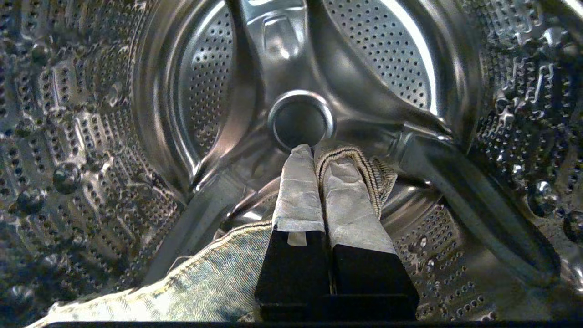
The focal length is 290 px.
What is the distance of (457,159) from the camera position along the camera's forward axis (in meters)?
0.467

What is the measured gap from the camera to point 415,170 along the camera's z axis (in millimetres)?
525

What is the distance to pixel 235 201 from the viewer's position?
59.7 cm

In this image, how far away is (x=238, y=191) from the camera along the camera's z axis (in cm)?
60.0

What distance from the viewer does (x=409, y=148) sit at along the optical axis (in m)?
0.536

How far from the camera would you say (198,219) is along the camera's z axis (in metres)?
0.547

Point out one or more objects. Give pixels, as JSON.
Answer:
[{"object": "clothes", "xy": [205, 282]}, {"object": "steel drum", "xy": [91, 136]}]

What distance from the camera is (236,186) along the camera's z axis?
596 mm
